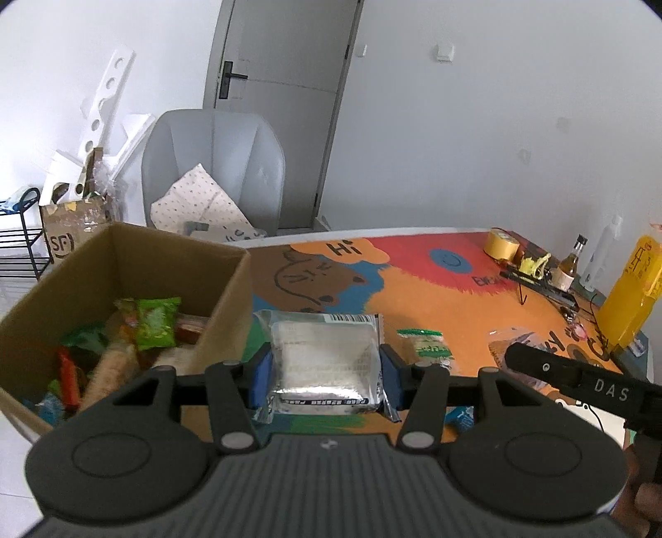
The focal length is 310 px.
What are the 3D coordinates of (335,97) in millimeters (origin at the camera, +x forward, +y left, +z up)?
(1750, -44, 1158)

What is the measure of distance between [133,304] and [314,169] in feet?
6.213

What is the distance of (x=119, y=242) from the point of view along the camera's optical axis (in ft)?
0.825

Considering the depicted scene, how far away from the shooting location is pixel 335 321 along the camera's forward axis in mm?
152

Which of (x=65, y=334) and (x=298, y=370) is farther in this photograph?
(x=65, y=334)

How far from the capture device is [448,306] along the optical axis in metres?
0.428

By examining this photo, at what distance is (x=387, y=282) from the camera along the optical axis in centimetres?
45.3

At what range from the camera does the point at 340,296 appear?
40.0 cm

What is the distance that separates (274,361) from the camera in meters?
0.136

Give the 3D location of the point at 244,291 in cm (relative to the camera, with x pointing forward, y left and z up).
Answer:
(24.5, 6.8, -1.1)

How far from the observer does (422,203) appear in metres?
1.336

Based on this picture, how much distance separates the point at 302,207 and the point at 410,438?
2.146 meters

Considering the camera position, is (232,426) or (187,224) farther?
(187,224)

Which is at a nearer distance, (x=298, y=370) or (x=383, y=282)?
(x=298, y=370)

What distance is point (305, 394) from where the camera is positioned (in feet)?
0.425

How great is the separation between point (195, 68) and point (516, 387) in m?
1.835

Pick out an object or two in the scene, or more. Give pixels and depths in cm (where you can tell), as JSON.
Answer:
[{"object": "grey chair", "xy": [215, 166], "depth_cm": 91.4}, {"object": "open cardboard box", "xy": [166, 257], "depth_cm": 25.8}, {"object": "black stand", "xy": [534, 282], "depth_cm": 55.6}, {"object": "yellow tape roll", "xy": [501, 244], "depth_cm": 61.1}, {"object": "yellow container", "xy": [631, 290]}, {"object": "small bottle", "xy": [573, 259], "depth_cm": 52.8}]

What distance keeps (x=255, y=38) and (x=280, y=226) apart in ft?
4.215
